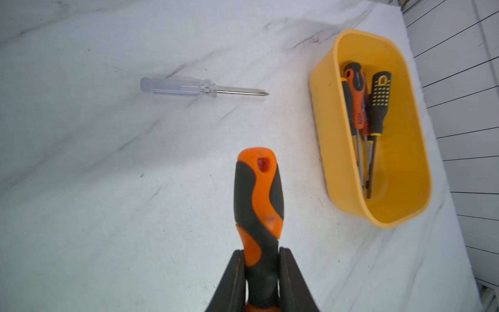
- Locate an orange-and-black screwdriver and estimate the distance from the camera (mm). If it isn't there, say null.
- (259, 194), 76 mm
- The storage box near (329, 151) width? If it isn't there, say null.
- 162 mm
